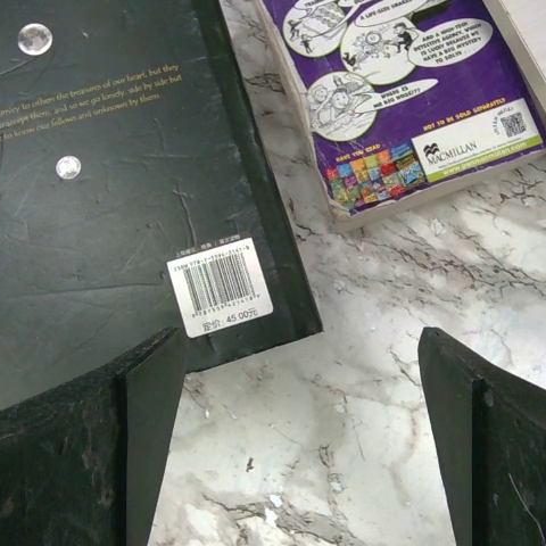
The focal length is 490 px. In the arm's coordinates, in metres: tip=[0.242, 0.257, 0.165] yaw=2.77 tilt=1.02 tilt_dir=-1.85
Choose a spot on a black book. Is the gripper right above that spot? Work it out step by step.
Black book: at (85, 221)
Going straight down, the gripper lands at: (345, 339)
Error right in the picture ≈ -0.091 m
Error up in the picture ≈ 0.047 m
Picture right, in the arm's axes = (cos(yaw), sin(yaw)) = (cos(2.77), sin(2.77)) = (-0.932, 0.363)
Picture up, in the arm's axes = (-sin(yaw), cos(yaw)) = (-0.363, -0.932)
Move = error right · picture right + error up · picture up = -0.091 · (-0.932, 0.363) + 0.047 · (-0.363, -0.932) = (0.068, -0.077) m
Target = tip + move = (0.242, 0.257) + (0.068, -0.077) = (0.310, 0.180) m
Distance to move = √(0.068² + (-0.077)²) = 0.103 m
Lined up (within 0.02 m)? 0.103 ≥ 0.02, so no
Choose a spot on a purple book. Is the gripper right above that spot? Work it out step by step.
Purple book: at (410, 93)
Going straight down, the gripper lands at: (345, 339)
Error right in the picture ≈ 0.042 m
Error up in the picture ≈ 0.140 m
Picture right, in the arm's axes = (cos(yaw), sin(yaw)) = (cos(2.77), sin(2.77)) = (-0.932, 0.363)
Picture up, in the arm's axes = (-sin(yaw), cos(yaw)) = (-0.363, -0.932)
Move = error right · picture right + error up · picture up = 0.042 · (-0.932, 0.363) + 0.140 · (-0.363, -0.932) = (-0.090, -0.115) m
Target = tip + move = (0.242, 0.257) + (-0.090, -0.115) = (0.152, 0.142) m
Distance to move = √((-0.090)² + (-0.115)²) = 0.146 m
Lined up (within 0.02 m)? 0.146 ≥ 0.02, so no
